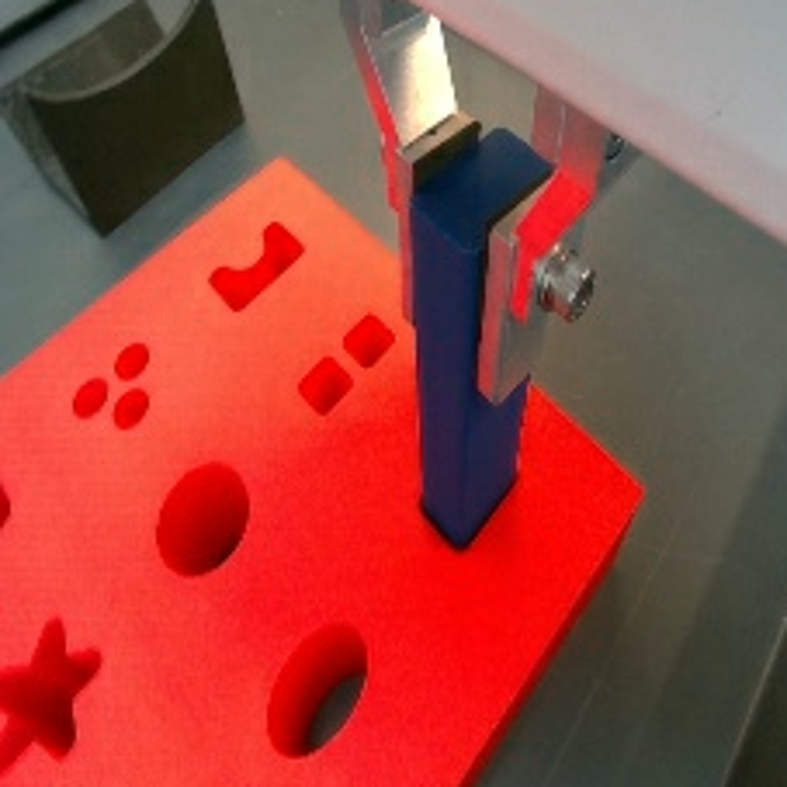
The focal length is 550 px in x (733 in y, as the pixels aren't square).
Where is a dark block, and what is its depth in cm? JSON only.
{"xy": [123, 119], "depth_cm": 32.8}
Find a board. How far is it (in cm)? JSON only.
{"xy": [525, 566], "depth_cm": 19.7}
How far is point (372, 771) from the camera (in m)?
0.17
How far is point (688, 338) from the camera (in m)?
0.30
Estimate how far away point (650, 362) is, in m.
0.29
